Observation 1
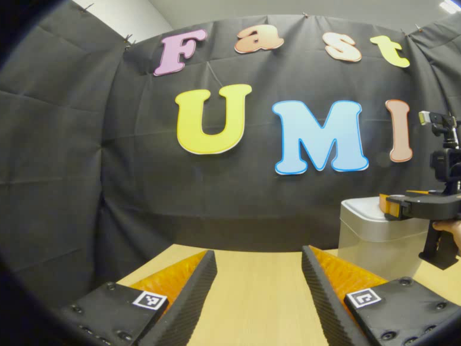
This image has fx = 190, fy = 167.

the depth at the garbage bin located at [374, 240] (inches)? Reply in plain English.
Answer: The distance from the camera to the garbage bin located at [374, 240] is 10 inches.
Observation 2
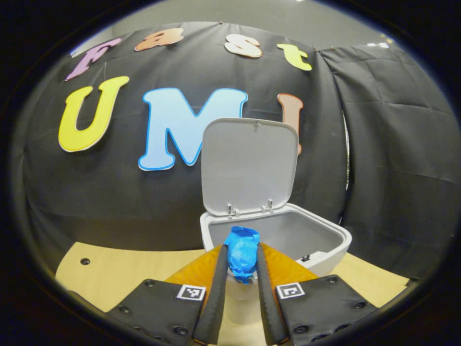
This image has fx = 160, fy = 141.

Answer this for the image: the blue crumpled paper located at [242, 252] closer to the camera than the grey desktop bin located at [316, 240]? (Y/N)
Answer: Y.
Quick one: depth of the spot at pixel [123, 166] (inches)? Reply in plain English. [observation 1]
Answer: Measured from the camera, the spot at pixel [123, 166] is 35 inches away.
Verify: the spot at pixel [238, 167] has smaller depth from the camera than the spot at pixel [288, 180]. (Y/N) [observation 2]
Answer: Y.
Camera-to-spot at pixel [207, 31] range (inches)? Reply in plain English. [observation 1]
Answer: The distance between the lens and the spot at pixel [207, 31] is 32 inches.
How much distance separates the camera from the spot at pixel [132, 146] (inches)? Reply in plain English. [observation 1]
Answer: The spot at pixel [132, 146] is at a depth of 34 inches.
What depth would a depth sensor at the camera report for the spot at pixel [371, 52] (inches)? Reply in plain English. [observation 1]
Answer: The range from the camera to the spot at pixel [371, 52] is 24 inches.
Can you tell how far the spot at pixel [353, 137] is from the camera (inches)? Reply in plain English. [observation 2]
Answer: The picture puts the spot at pixel [353, 137] at a depth of 24 inches.
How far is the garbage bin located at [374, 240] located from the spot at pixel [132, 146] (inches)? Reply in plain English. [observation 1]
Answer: The 3D distance between the garbage bin located at [374, 240] and the spot at pixel [132, 146] comes to 40 inches.
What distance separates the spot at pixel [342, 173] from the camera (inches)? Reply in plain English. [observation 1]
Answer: The picture puts the spot at pixel [342, 173] at a depth of 26 inches.
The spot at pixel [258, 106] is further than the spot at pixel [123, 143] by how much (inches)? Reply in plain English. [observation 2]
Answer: Relative to the spot at pixel [123, 143], the spot at pixel [258, 106] is further back by 5 inches.
